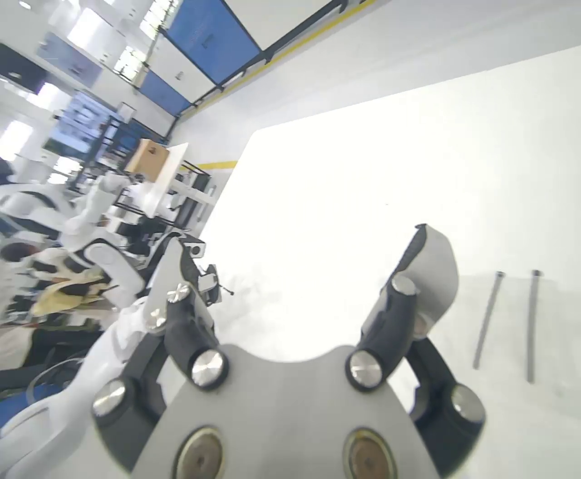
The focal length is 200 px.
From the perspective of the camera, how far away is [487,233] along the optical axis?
23.4 cm

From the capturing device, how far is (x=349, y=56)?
1.677 meters

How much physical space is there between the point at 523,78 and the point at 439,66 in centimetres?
122.7

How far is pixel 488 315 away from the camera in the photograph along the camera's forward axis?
0.208 m

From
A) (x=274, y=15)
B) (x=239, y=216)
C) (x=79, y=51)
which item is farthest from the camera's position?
(x=79, y=51)

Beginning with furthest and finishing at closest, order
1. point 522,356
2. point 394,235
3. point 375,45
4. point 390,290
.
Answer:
1. point 375,45
2. point 394,235
3. point 522,356
4. point 390,290

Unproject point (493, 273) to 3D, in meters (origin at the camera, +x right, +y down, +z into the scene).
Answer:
(0.203, 0.053, 0.218)

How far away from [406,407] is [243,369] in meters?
0.253

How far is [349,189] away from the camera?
0.384 meters

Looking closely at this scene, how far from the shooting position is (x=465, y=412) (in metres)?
0.064

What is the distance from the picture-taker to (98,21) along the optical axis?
334.4 cm

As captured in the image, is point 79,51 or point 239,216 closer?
point 239,216

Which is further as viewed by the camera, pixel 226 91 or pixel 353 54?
pixel 226 91

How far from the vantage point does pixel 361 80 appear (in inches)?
59.44

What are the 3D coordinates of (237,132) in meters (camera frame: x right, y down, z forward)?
(-0.852, -1.145, 2.514)

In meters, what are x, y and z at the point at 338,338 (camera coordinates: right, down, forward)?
(0.048, 0.167, 0.295)

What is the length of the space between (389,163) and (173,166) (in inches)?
66.74

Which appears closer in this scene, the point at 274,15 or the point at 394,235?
the point at 394,235

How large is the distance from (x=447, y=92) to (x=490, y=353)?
370 millimetres

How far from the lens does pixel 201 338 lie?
70mm

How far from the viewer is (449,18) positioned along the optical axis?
1220mm

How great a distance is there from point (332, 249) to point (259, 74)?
3.217 meters

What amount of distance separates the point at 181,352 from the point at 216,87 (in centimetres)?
449.7
